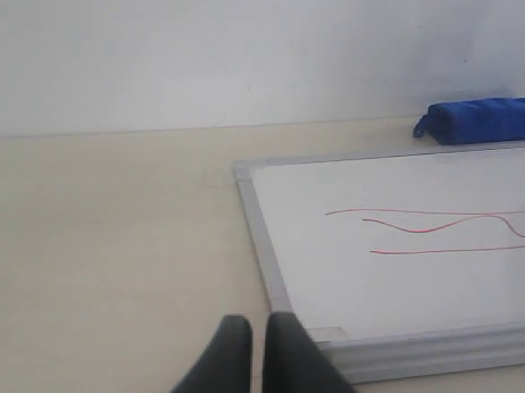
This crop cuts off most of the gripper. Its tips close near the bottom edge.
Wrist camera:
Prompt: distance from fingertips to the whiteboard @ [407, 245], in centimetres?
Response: about 35.8 cm

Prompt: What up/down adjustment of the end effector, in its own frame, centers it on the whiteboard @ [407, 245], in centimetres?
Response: 10.0 cm down

